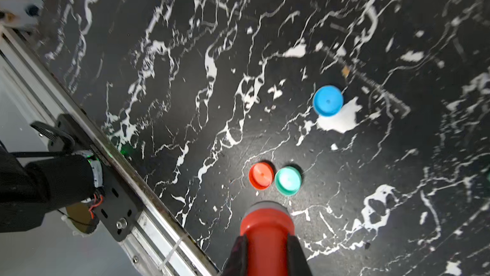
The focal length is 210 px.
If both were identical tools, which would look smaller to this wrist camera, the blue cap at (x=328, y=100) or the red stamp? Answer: the blue cap
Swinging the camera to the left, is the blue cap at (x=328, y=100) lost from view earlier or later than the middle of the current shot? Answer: earlier
